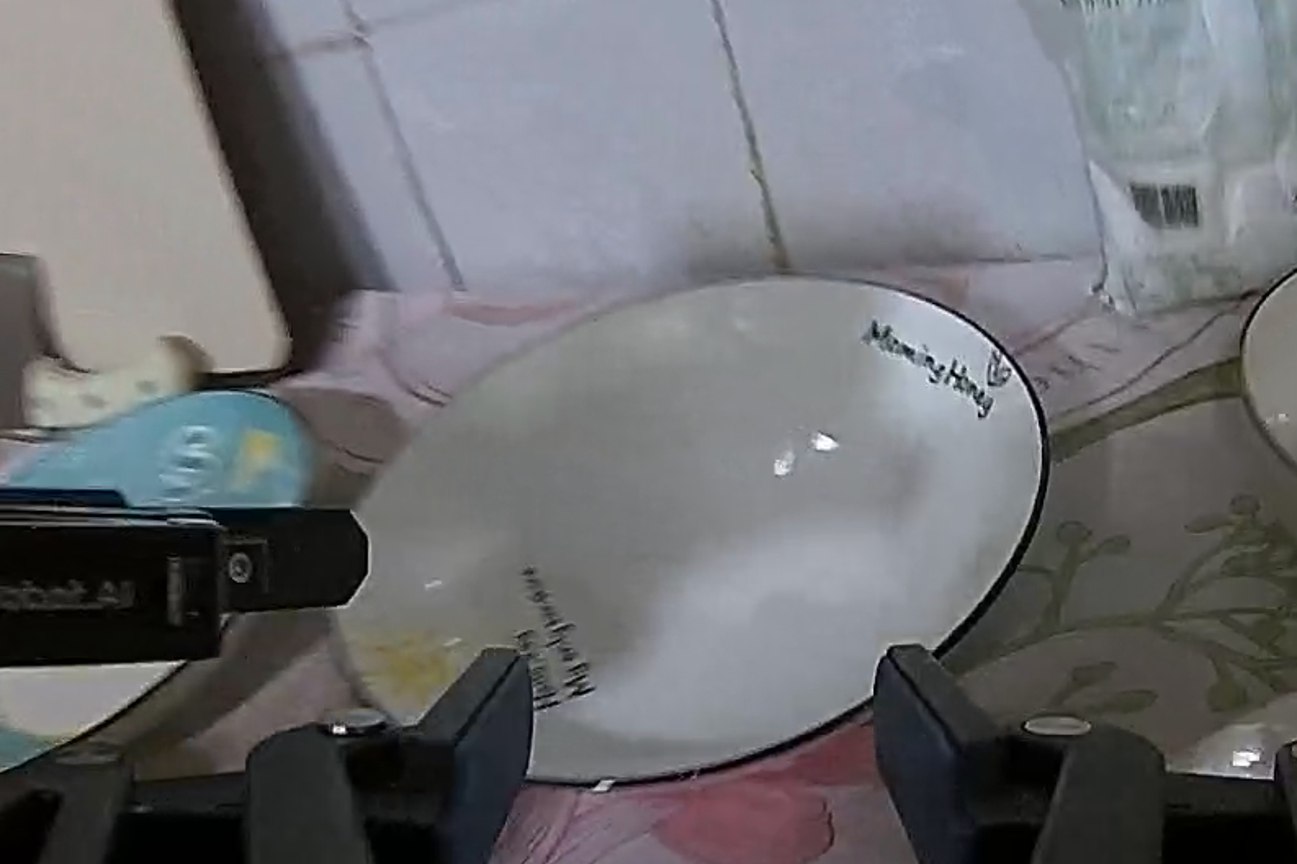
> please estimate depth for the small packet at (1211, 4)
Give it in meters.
approx. 0.332 meters
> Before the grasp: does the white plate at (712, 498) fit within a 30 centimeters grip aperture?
yep
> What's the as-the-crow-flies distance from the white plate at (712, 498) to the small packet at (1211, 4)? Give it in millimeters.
approx. 217 millimeters
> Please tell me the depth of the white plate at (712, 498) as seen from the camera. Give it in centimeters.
approx. 37.4 centimeters
